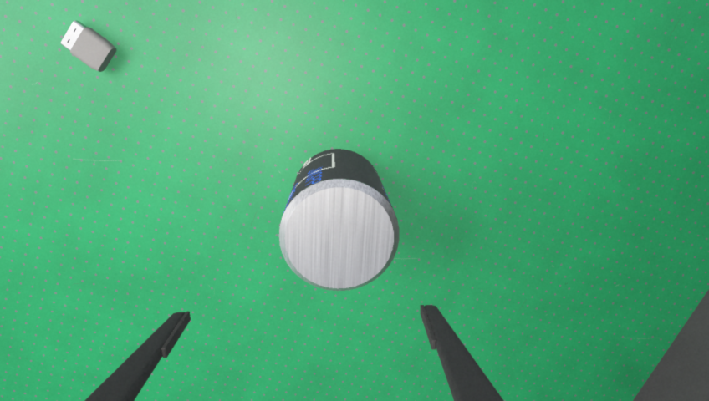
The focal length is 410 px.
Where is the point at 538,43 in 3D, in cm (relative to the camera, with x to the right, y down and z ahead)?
(14.6, -12.4, 32.7)

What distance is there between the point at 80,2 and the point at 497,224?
0.375 meters

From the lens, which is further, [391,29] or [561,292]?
[561,292]

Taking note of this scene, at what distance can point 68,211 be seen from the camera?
0.349m

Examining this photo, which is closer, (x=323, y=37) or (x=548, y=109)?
(x=323, y=37)

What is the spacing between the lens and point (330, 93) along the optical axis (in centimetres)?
33.1

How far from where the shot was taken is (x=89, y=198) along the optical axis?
347 millimetres

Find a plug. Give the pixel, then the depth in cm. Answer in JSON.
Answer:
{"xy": [89, 46], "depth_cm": 30.2}

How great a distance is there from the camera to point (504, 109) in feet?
1.120

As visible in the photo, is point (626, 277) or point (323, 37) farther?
point (626, 277)

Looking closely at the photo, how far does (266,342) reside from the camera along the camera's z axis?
0.396m

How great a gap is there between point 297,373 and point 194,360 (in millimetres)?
100

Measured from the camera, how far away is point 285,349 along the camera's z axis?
400 mm

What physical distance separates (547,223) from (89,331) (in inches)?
17.00

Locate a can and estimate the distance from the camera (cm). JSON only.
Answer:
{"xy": [339, 222], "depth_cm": 24.7}

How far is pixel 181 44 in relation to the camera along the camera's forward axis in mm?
315

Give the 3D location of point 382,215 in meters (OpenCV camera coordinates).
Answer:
(0.017, 0.009, 0.247)

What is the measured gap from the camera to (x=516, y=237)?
0.376 metres

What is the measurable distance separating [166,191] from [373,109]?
18.6 centimetres
